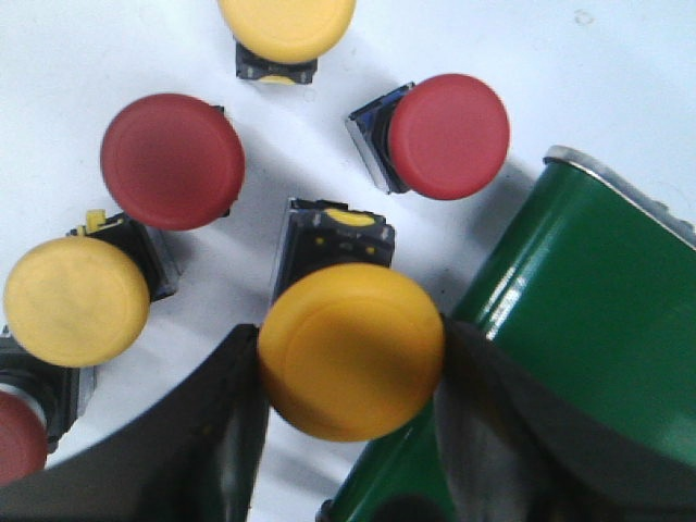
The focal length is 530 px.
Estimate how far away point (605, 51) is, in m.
0.246
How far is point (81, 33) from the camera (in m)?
0.205
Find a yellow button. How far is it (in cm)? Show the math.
Location: (76, 293)
Edges: (76, 237), (76, 365)
Apparent span = 365 - 237 = 128 px
Physical span ≈ 3.7 cm
Distance from the camera = focal length * physical span / apparent span = 530 * 3.7 / 128 = 15.3 cm
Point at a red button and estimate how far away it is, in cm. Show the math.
Location: (172, 152)
Edges: (172, 94), (172, 228)
Apparent span = 228 - 94 = 134 px
Physical span ≈ 3.7 cm
Distance from the camera = focal length * physical span / apparent span = 530 * 3.7 / 134 = 14.6 cm
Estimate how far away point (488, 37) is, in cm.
23.5
